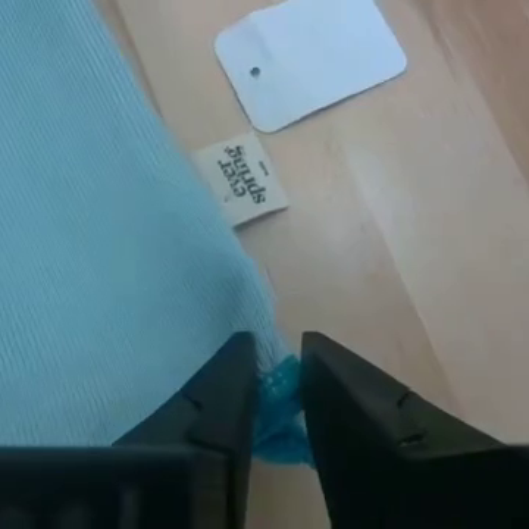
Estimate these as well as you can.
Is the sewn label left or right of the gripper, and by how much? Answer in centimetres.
Left 0.7 cm.
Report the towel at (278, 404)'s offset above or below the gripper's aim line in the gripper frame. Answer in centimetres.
Down 1.0 cm.
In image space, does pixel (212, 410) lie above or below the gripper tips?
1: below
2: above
1
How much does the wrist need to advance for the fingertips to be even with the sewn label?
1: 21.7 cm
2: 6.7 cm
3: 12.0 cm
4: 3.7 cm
4
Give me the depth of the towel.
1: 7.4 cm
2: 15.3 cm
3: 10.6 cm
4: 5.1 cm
3
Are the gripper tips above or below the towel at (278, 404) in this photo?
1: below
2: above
2
